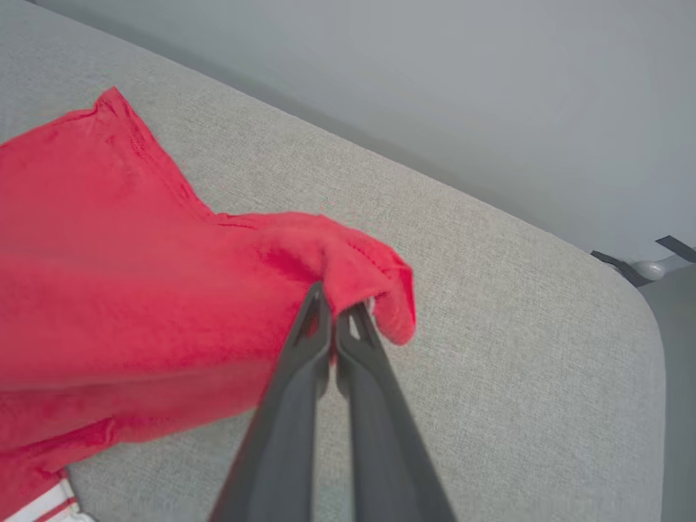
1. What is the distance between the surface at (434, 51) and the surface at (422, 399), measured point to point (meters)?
About 0.363 meters
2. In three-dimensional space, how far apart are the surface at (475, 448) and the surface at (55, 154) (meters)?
About 0.376 meters
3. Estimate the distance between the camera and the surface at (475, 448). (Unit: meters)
About 0.254 meters
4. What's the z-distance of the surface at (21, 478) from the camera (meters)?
About 0.173 meters
